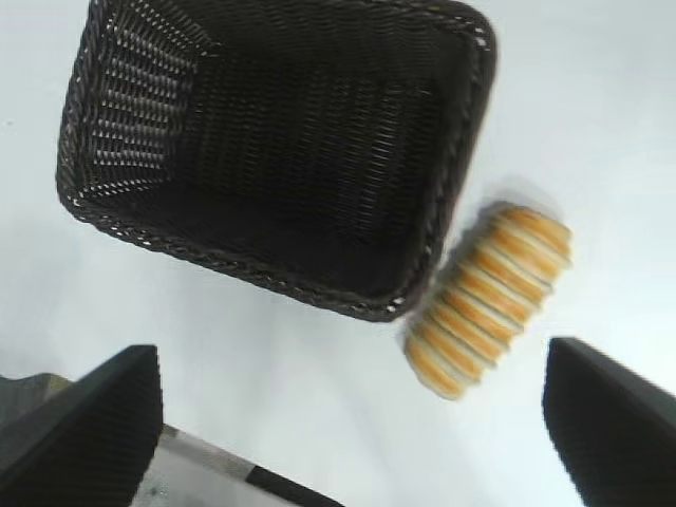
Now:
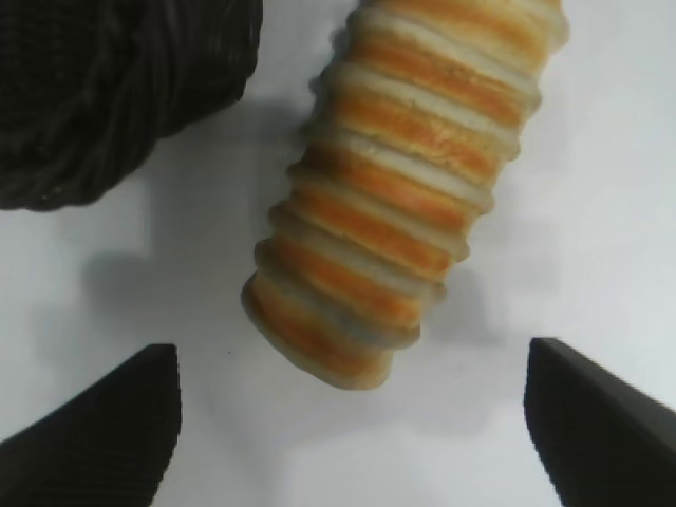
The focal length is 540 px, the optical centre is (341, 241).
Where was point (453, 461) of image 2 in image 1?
[415, 436]
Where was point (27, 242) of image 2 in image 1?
[249, 329]
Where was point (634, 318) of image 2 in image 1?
[487, 386]
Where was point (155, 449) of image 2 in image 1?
on the gripper
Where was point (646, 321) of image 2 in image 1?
[491, 387]
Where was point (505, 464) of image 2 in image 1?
[435, 439]
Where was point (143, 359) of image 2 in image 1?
on the gripper
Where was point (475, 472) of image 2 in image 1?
[423, 442]
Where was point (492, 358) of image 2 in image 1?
[433, 396]
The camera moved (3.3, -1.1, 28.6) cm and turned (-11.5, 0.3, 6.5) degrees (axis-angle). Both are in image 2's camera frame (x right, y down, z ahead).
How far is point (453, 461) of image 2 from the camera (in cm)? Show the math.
In image 1: (415, 436)
Lens distortion: small
With the camera's turn undone = (415, 436) rotated by (11.5, -0.3, -6.5) degrees = (423, 312)
Parallax in y = 312 − 461 = -149 px
Pixels from centre = 312 − 241 = 71 px
Depth = (focal length × move down − pixels from centre × move ahead) / parallax = (540 × (-1.1) − 71 × 28.6) / (-149) = (-594 − 2030.6) / (-149) = -2624.6 / (-149) = 17.6 cm
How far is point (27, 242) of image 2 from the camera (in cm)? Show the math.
In image 1: (249, 329)
Lens distortion: small
With the camera's turn undone = (249, 329) rotated by (11.5, -0.3, -6.5) degrees = (252, 230)
Parallax in x = 252 − 27 = 225 px
Pixels from centre = 252 − 341 = -89 px
Depth = (focal length × move right − pixels from centre × move ahead) / parallax = (540 × 3.3 − (-89) × 28.6) / 225 = (1782 − (-2545.4)) / 225 = 4327.4 / 225 = 19.2 cm
